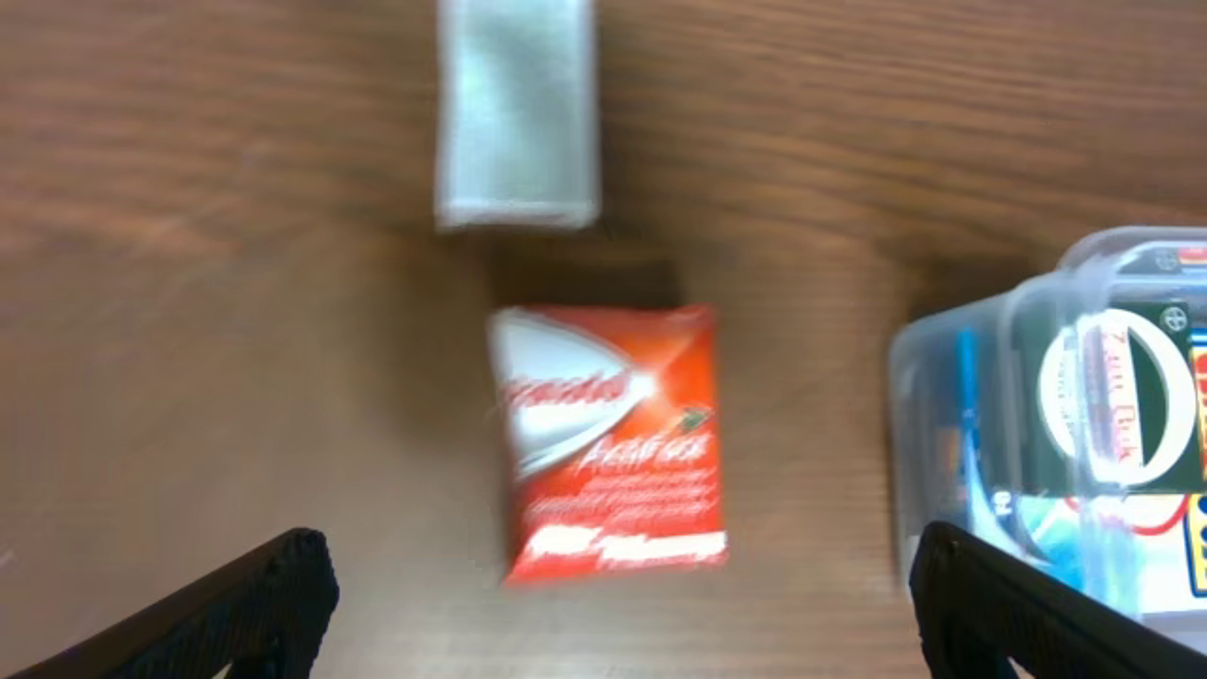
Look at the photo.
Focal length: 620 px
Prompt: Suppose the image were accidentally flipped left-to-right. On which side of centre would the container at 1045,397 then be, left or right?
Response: left

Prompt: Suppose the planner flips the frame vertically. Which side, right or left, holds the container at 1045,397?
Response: right

